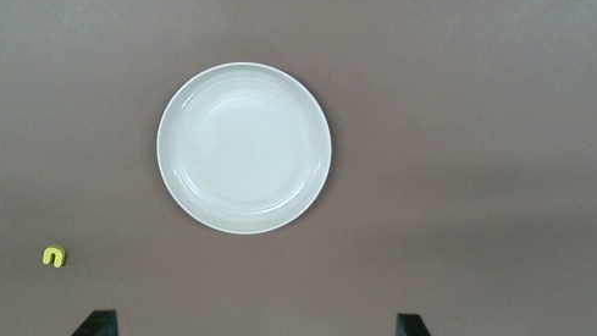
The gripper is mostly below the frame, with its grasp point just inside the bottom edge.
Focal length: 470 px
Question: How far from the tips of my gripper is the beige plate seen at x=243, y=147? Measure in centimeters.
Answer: 39.9 cm.

